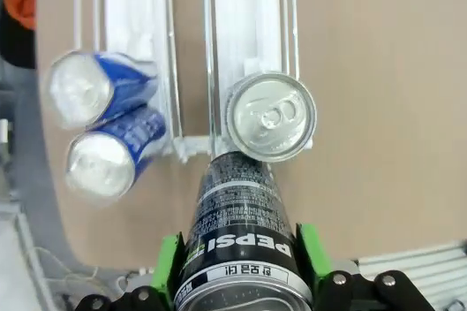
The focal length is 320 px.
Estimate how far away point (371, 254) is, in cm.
38.2
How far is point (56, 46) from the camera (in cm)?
32.1
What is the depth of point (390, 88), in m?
0.33
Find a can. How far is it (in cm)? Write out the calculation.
Location: (271, 113)
Endpoints: (271, 72), (271, 161)
Size in pixels = 161 − 72 = 89 px
Real size ≈ 6.3 cm
Distance = focal length × real size ÷ size in pixels = 320 × 6.3 ÷ 89 = 22.7 cm
